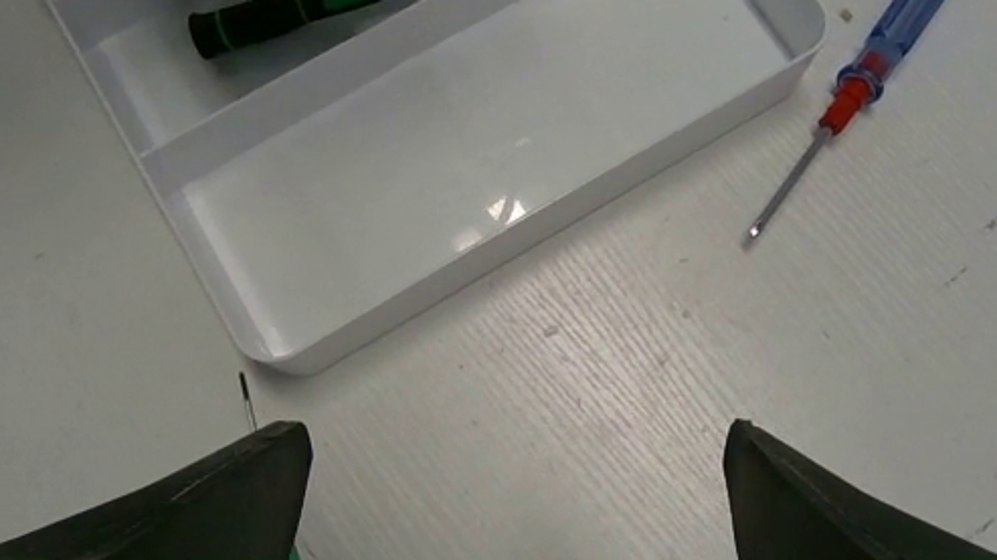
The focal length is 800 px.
**Question:** Would a 0.085 meters advance of the TCP along its approach vector fall short of the tray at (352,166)? Yes or no?
**Answer:** yes

**Question:** Looking at this frame, should the TCP go left to align with the tray? Yes or no?
**Answer:** yes

**Question:** How far should you strafe to line up with the blue screwdriver at (860,85)? I need it in metres. No need to be exact. Use signs: + is left.
**Answer:** -0.14

**Question:** Ignoring left-right and up-down, how far ahead of the fingers along the approach axis is the blue screwdriver at (860,85)? I need it in metres. No need to be exact.
**Answer:** 0.22

